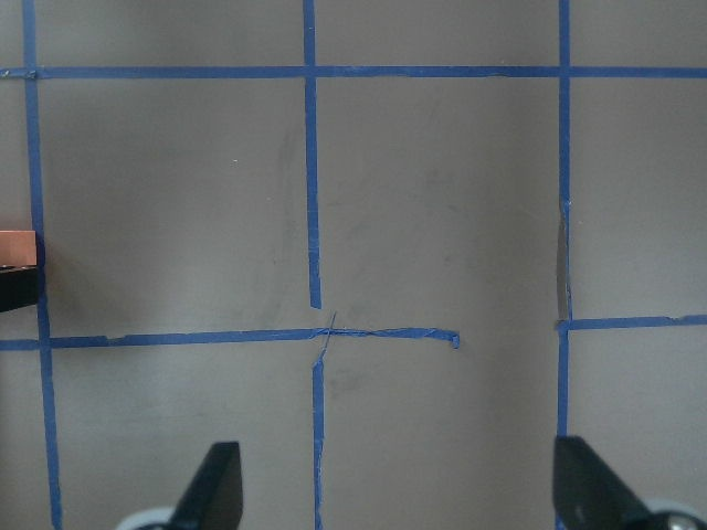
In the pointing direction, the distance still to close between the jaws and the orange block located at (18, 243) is 29.2 centimeters.
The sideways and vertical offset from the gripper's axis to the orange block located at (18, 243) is 31.1 centimeters left and 4.8 centimeters up.
